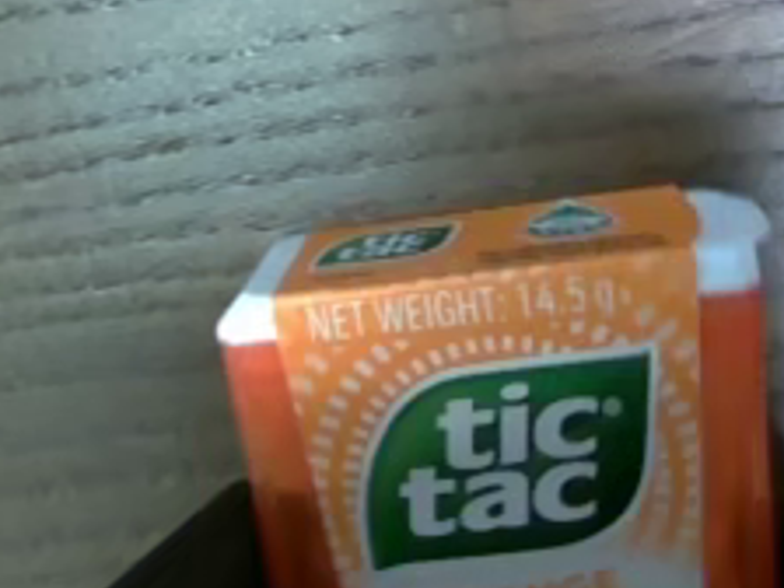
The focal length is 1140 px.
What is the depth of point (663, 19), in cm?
8.7
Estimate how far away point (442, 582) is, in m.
0.081
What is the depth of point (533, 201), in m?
0.091
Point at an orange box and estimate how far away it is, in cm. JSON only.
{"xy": [495, 362], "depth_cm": 7.8}
